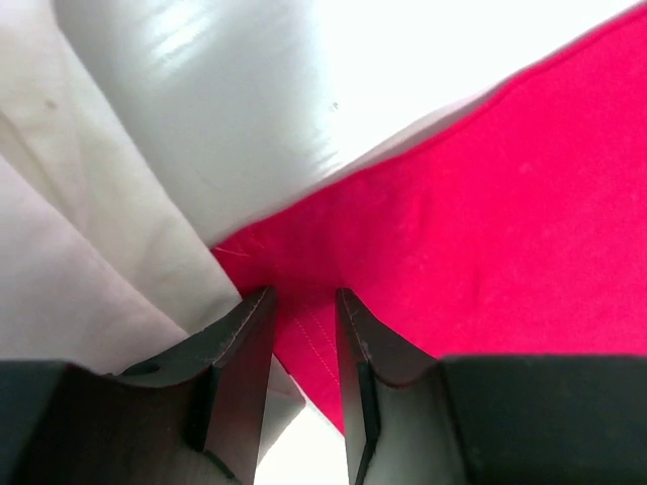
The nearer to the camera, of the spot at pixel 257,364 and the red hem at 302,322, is the spot at pixel 257,364.
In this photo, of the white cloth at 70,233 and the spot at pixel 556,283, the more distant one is the spot at pixel 556,283.
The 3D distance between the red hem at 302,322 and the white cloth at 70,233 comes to 8.7 cm.
